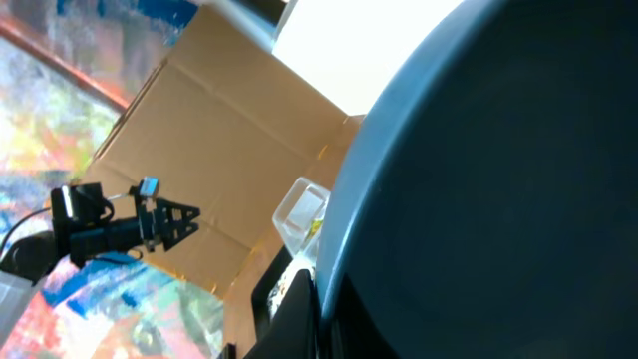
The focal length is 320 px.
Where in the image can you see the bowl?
(498, 179)

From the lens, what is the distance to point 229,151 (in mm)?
1131

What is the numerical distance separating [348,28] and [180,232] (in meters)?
0.530

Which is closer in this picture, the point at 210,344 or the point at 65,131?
the point at 65,131

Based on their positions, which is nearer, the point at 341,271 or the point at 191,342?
the point at 341,271

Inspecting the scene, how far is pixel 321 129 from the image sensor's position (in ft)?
3.937

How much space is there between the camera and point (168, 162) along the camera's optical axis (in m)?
1.083

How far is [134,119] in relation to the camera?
3.408 ft

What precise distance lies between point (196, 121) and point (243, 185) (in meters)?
0.272

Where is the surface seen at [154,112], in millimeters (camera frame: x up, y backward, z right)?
(215, -1053, -530)

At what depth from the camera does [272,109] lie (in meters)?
1.147

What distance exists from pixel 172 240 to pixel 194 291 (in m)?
0.636

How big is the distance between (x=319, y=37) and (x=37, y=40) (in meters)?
0.862

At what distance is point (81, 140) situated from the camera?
1.027m

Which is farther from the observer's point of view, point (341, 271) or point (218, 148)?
point (218, 148)

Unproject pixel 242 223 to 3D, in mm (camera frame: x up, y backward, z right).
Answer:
(-167, -1178, -267)

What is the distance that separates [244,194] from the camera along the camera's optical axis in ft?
3.824

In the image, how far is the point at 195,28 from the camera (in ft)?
3.448
